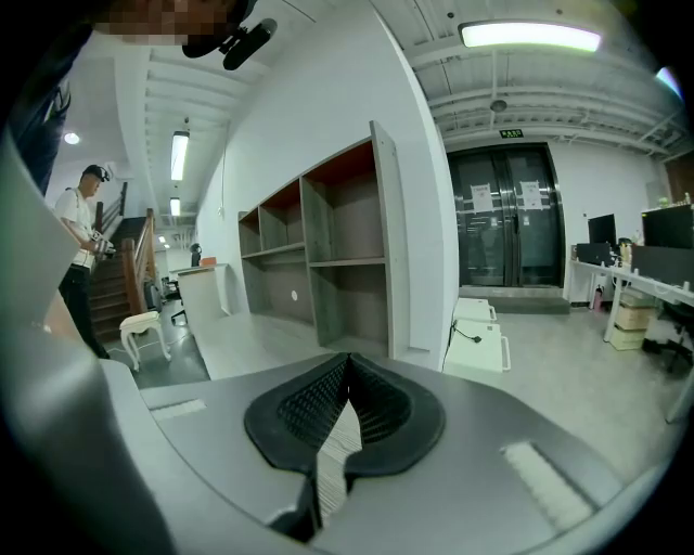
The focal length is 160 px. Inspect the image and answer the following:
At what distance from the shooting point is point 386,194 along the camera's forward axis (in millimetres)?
310

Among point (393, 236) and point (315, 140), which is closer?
point (393, 236)

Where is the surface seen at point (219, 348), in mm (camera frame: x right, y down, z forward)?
(-477, 274, 469)

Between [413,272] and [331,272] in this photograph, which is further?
[331,272]

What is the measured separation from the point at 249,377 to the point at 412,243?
0.418 metres

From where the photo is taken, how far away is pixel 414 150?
0.352 meters

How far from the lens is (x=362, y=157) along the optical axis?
36.2cm

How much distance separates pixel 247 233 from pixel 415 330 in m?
0.952

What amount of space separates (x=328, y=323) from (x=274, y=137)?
1.010 m

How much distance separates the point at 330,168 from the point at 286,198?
0.895 feet

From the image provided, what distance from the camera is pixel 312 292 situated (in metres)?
0.477

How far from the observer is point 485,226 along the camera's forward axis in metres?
2.156

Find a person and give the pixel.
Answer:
[81,250]

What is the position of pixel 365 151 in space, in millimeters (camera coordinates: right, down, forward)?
(35, -287, 332)

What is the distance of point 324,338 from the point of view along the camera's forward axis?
1.690ft

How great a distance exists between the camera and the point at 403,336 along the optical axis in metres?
0.397

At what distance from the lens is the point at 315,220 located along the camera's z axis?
1.578 ft

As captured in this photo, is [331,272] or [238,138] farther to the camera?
[238,138]
